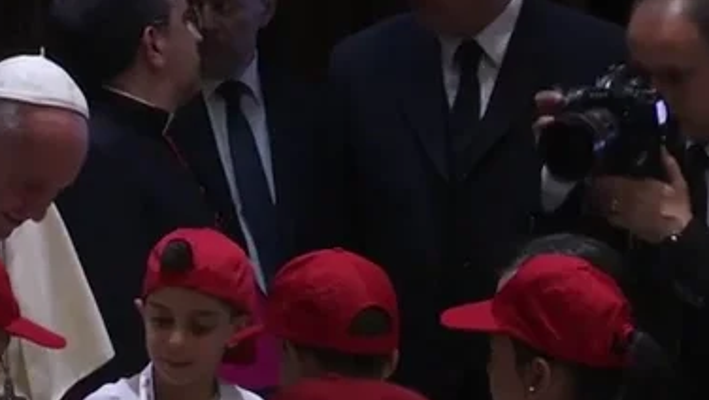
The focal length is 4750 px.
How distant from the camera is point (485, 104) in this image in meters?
6.95

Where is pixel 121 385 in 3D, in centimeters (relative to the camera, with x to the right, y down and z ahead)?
(-31, 24, 622)

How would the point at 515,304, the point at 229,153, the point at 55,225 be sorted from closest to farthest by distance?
the point at 515,304, the point at 55,225, the point at 229,153

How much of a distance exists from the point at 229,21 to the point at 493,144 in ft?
4.13

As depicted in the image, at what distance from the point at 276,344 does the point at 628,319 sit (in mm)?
1707

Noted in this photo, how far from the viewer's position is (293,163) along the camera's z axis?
7567mm

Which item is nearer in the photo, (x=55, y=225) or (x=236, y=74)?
(x=55, y=225)

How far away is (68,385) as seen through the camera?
643cm

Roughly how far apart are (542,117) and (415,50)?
2.91ft

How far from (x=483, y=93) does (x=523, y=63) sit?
8 centimetres

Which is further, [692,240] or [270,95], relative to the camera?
[270,95]

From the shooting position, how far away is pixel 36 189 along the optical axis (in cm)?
601

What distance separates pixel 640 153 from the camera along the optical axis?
239 inches

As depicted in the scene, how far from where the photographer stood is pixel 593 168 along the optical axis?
241 inches

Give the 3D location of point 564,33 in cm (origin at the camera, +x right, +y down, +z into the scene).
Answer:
(31, -25, 701)

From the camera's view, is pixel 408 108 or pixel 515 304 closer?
pixel 515 304

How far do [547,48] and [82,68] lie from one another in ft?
2.31

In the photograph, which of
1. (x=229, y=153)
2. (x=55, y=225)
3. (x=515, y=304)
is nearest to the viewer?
(x=515, y=304)

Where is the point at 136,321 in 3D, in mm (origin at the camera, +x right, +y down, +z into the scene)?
(-321, 179, 6990)

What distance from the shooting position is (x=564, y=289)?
17.9ft

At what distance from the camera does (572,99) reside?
20.3 feet

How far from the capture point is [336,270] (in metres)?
5.91

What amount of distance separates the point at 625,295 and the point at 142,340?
126cm
